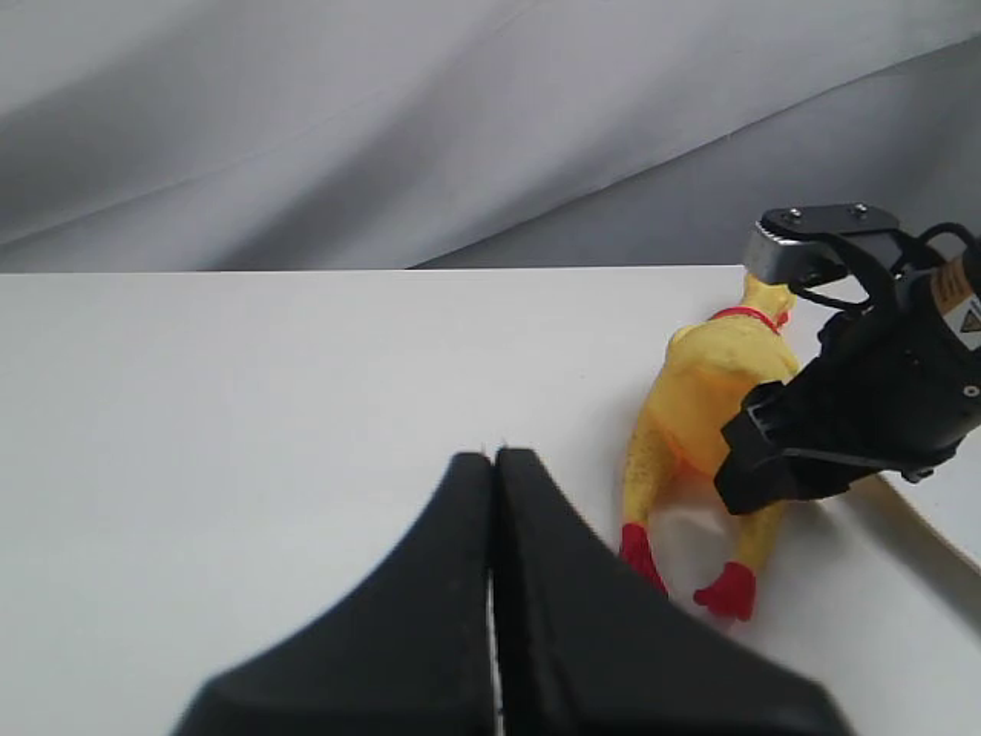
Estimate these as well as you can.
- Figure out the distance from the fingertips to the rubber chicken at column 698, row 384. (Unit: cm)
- 27.1 cm.
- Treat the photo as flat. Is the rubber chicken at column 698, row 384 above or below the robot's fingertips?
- Above.
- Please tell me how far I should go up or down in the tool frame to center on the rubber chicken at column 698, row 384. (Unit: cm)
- 8.1 cm down.
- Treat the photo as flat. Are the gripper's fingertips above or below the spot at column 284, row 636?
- Above.
